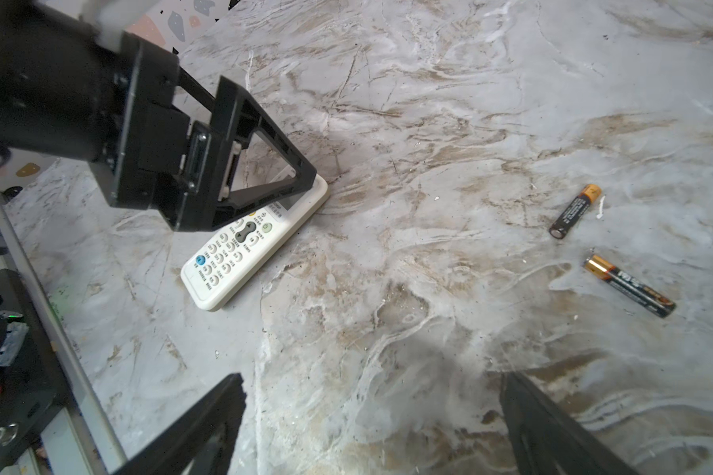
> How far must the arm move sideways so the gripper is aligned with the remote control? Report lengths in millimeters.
104 to the left
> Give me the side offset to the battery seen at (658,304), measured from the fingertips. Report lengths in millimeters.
156 to the right
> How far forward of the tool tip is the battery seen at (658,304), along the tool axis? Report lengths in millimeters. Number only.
51
